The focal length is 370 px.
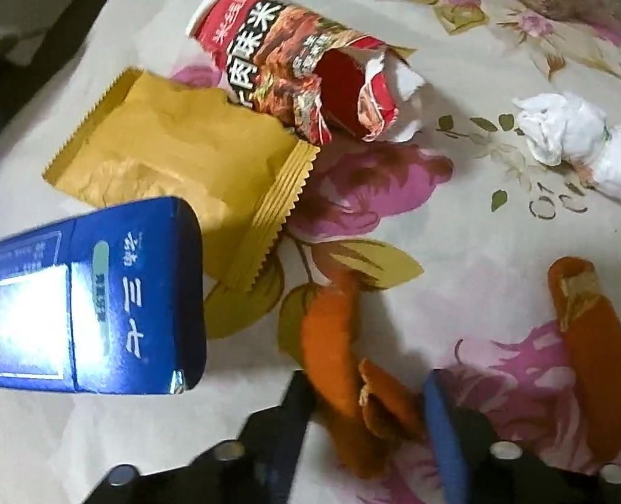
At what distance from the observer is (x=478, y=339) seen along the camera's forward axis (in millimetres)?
121

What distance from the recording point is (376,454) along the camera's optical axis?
0.104 meters

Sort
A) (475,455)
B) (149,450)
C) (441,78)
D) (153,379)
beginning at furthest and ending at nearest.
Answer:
(441,78)
(149,450)
(153,379)
(475,455)

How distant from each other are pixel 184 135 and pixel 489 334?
5.51 inches

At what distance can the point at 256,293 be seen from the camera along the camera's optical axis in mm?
132

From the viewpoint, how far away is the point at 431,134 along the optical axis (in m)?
0.151

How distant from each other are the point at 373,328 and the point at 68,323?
10.2 centimetres

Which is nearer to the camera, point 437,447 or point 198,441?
point 437,447

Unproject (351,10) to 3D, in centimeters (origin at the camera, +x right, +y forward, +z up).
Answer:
(1.7, 17.8, 14.0)

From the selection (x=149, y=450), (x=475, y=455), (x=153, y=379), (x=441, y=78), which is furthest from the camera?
(x=441, y=78)

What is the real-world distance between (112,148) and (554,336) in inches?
8.07

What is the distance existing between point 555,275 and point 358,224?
8.0cm

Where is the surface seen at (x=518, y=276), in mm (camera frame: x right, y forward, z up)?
(81, 127, -8)

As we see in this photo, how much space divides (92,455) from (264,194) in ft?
0.413

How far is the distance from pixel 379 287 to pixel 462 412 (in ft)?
0.182

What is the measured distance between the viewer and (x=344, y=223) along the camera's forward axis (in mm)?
139

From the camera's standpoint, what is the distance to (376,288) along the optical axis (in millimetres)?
130

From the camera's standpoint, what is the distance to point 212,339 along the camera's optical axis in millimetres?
127

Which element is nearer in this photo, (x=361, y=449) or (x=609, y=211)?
(x=361, y=449)

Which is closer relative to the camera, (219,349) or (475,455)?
(475,455)

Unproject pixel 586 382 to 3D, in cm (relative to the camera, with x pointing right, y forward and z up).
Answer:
(10.2, 10.2, -4.7)

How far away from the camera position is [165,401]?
0.120 metres

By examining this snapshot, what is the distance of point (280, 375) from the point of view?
12.2 cm
